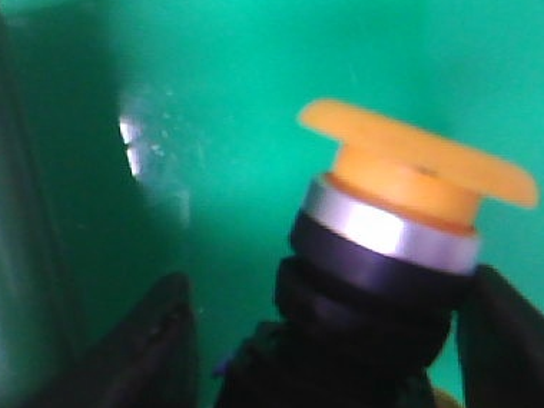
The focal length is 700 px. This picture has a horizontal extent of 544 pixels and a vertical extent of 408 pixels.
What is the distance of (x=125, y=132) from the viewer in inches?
6.38

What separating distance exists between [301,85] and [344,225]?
69 mm

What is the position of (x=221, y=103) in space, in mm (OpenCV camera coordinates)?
(-12, -23, 163)

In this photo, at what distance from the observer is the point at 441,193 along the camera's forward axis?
10.2cm

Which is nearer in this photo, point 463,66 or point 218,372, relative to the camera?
point 218,372

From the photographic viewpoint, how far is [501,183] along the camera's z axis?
0.335 ft

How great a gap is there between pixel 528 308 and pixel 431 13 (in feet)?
0.29

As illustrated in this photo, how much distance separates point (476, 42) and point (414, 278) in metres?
0.09

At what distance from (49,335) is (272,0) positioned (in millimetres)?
86

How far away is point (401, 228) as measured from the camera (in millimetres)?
98

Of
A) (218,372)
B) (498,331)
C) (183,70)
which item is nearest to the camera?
(498,331)

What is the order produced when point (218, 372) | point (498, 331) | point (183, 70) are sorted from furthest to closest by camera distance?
point (183, 70) > point (218, 372) > point (498, 331)

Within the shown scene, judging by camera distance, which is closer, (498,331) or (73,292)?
(498,331)

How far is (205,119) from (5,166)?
0.05m

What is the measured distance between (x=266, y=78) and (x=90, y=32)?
0.133 ft

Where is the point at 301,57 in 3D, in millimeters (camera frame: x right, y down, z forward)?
(7, -34, 162)

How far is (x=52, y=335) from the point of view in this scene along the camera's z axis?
0.410ft

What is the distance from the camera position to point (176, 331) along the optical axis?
0.337 ft

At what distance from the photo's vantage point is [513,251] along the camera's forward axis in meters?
0.17

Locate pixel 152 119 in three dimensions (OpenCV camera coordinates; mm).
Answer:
(-27, -19, 162)

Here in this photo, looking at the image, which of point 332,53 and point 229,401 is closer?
point 229,401

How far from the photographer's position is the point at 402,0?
0.533 ft

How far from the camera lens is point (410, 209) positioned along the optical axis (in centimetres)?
10.1
